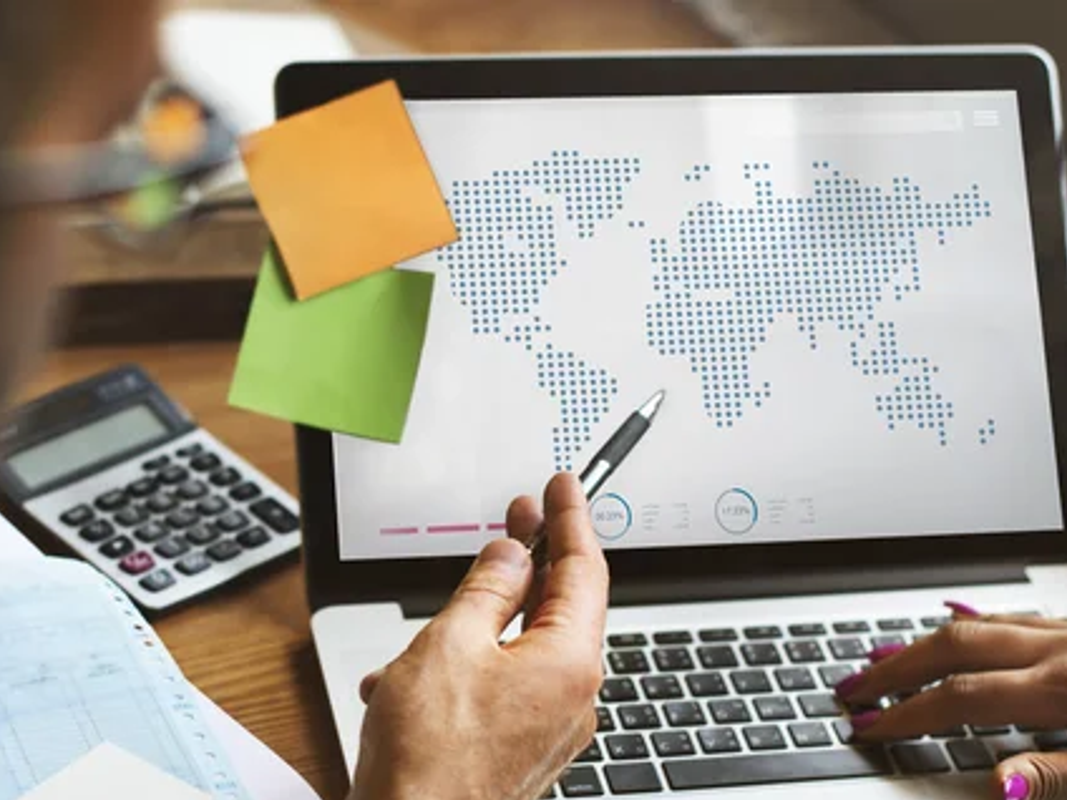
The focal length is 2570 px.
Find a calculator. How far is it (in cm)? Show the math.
Location: (142, 489)
Edge pixels: (8, 423), (280, 557)
Size in pixels = sqrt((280 - 8)^2 + (557 - 423)^2) = 303 px
True size: about 13.9 cm
Depth = focal length * true size / size in pixels = 2570 * 13.9 / 303 = 117.9 cm
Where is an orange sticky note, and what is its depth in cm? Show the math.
Location: (346, 189)
Edge pixels: (293, 116), (398, 260)
Size in pixels = sqrt((398 - 293)^2 + (260 - 116)^2) = 178 px
True size: about 7.8 cm
Depth = focal length * true size / size in pixels = 2570 * 7.8 / 178 = 112.6 cm
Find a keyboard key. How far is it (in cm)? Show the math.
Location: (776, 768)
Edge pixels: (665, 776), (887, 763)
Size in pixels = sqrt((887 - 665)^2 + (776 - 763)^2) = 222 px
True size: about 9.1 cm
Depth = focal length * true size / size in pixels = 2570 * 9.1 / 222 = 105.3 cm
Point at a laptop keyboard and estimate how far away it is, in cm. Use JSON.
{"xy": [758, 710], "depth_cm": 107.8}
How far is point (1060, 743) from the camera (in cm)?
107.9
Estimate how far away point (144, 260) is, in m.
1.294
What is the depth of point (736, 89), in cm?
114.8
